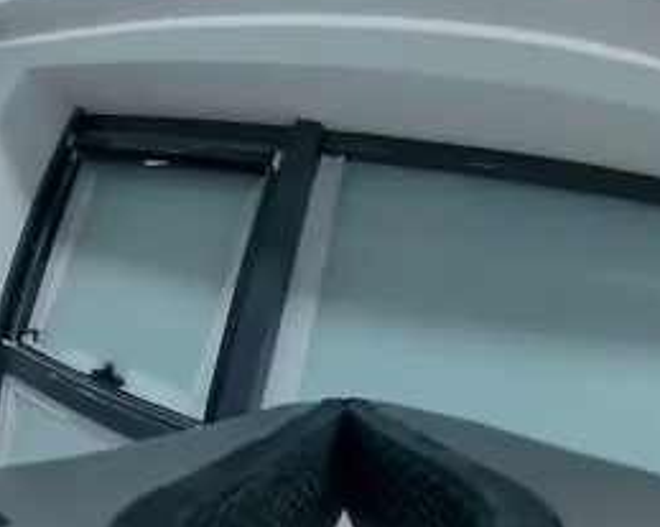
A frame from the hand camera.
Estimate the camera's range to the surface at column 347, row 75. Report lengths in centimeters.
around 75.9cm

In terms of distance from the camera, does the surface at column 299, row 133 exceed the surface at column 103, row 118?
no

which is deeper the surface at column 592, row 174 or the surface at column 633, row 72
the surface at column 592, row 174

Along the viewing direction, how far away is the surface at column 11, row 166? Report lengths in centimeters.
around 103.7cm

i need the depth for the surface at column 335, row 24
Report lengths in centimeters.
around 78.3cm

